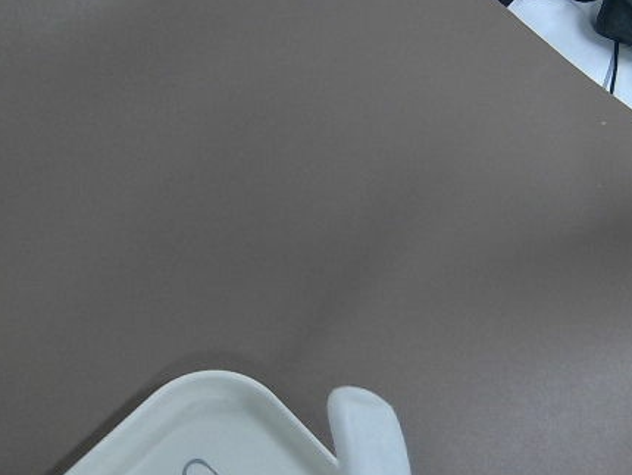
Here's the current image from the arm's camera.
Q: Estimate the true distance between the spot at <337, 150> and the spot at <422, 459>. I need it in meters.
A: About 0.154 meters
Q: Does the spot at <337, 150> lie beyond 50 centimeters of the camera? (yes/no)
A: No
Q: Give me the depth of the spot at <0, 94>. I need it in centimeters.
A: About 31.9 centimeters
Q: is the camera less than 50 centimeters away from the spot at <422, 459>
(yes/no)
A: Yes
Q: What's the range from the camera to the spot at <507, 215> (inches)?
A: About 14.1 inches
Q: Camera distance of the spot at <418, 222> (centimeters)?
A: About 34.3 centimeters
